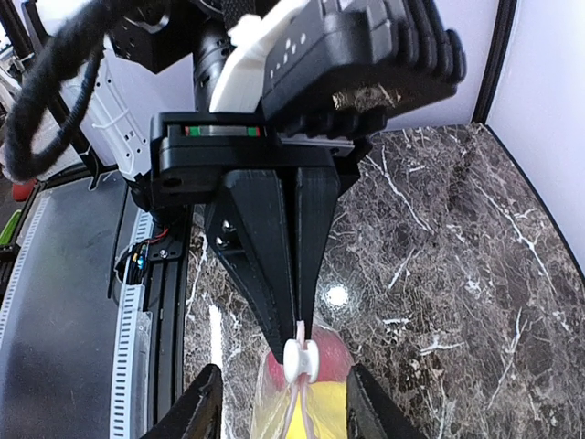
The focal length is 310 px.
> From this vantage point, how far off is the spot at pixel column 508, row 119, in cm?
58.3 cm
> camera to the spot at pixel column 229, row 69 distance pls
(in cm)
10.3 cm
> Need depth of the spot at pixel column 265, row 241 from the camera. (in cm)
11.4 cm
